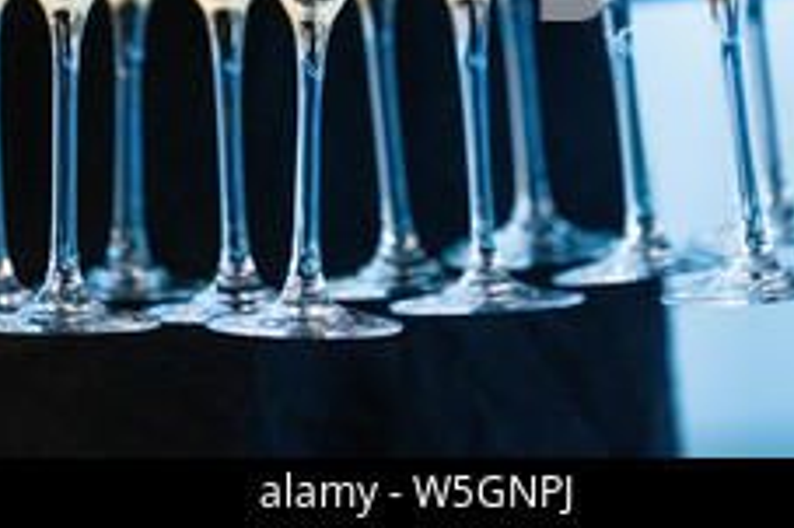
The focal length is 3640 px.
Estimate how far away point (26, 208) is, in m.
1.544
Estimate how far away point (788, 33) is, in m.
1.562
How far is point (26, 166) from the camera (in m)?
1.542
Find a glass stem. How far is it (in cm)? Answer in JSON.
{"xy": [309, 159], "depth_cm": 123.5}
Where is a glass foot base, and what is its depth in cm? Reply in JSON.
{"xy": [71, 316], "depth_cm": 121.9}
